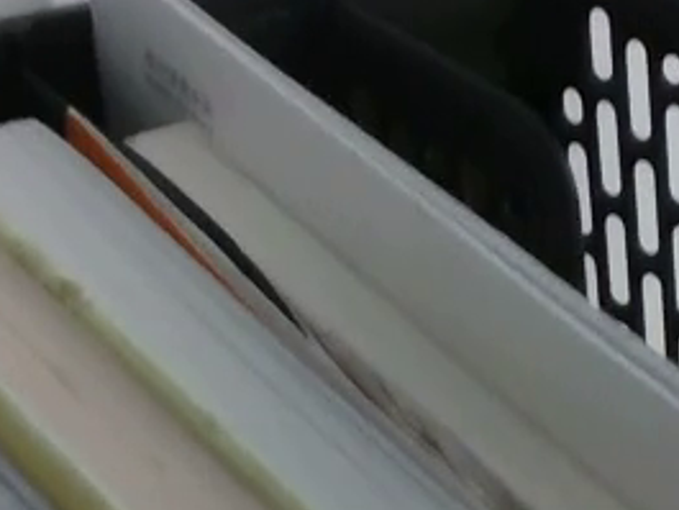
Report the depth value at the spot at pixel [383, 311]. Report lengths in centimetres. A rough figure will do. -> 25 centimetres
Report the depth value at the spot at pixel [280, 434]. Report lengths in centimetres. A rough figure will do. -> 21 centimetres
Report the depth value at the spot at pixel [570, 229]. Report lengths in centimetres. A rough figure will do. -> 33 centimetres
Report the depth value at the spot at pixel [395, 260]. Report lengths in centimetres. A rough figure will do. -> 25 centimetres
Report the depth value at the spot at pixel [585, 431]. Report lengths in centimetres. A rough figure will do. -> 21 centimetres
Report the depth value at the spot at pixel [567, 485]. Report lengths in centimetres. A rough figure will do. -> 21 centimetres
